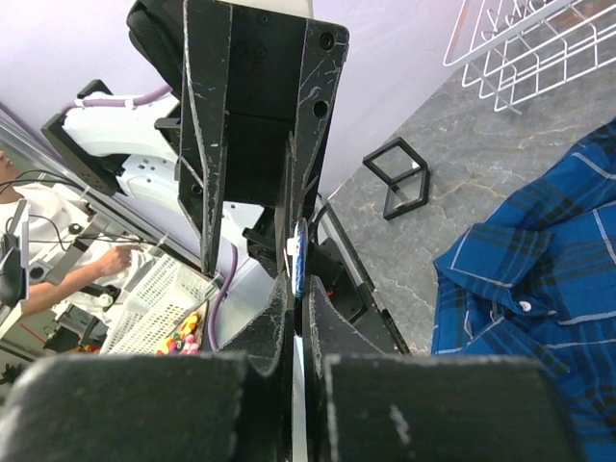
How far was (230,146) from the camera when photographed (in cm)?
20.5

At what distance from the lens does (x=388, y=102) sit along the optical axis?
766 millimetres

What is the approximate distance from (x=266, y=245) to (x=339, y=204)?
28.1cm

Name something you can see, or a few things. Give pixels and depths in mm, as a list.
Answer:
- brooch (299, 259): 130 mm

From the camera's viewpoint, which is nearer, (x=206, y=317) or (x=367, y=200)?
(x=367, y=200)

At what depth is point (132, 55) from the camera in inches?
25.83

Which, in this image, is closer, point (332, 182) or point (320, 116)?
point (320, 116)

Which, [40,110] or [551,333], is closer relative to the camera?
[551,333]

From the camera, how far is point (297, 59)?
7.31 inches

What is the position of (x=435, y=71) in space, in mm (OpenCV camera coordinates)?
(260, -323, 751)

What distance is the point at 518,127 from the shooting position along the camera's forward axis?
0.47 metres

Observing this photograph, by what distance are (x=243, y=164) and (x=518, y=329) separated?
0.783ft

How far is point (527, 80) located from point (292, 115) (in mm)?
446

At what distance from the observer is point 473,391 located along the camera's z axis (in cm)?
3.2

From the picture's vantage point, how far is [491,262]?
0.34m

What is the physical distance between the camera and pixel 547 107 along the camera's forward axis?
0.45 meters

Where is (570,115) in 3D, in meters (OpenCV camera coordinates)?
(0.295, -0.131, 0.416)

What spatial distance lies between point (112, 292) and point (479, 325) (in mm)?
1274
